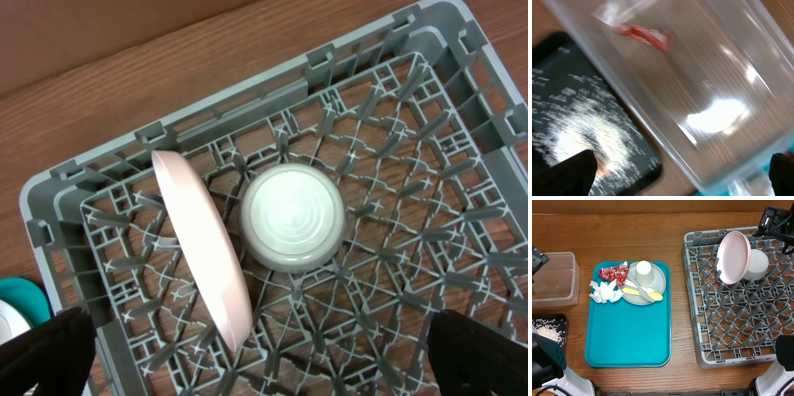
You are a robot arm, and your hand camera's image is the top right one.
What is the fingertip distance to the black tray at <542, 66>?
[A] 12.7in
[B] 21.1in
[A]

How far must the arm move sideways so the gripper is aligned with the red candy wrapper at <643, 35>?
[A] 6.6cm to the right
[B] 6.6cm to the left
[B]

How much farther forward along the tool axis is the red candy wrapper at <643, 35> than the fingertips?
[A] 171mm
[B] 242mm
[B]

